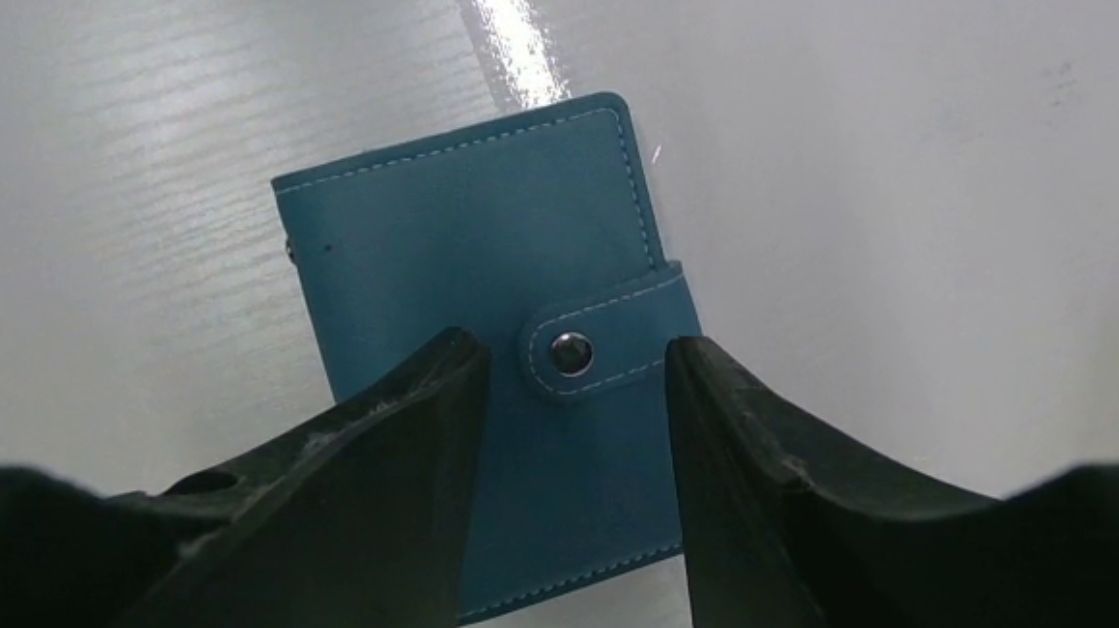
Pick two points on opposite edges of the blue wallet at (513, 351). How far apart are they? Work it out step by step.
Actual size ≈ 10.3 cm
Edges: (448, 134), (583, 584)
Size in the image = √((583 − 448)² + (584 − 134)²) = 470 px
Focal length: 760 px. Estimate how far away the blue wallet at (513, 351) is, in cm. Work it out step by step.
Depth = focal length × actual size / size in the image = 760 × 10.3 / 470 = 16.7 cm
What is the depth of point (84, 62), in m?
0.164
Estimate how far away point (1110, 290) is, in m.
0.203
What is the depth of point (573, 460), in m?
0.166
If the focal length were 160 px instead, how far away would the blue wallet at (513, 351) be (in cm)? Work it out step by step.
Depth = focal length × actual size / size in the image = 160 × 10.3 / 470 = 3.5 cm
